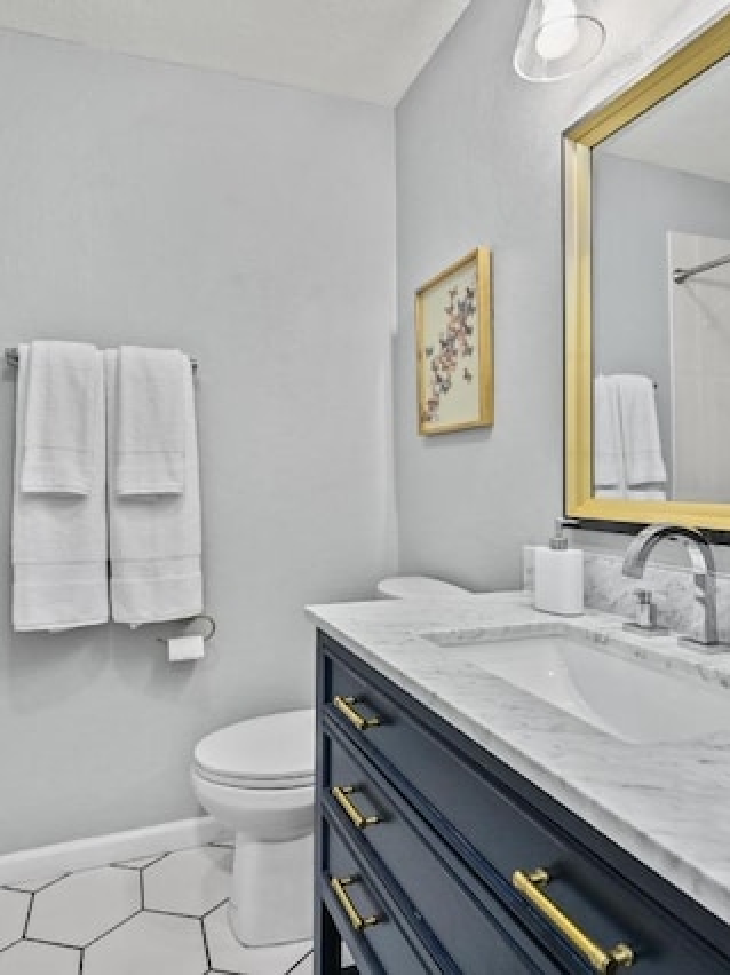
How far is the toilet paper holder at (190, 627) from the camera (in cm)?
193.8
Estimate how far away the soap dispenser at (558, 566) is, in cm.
119.5
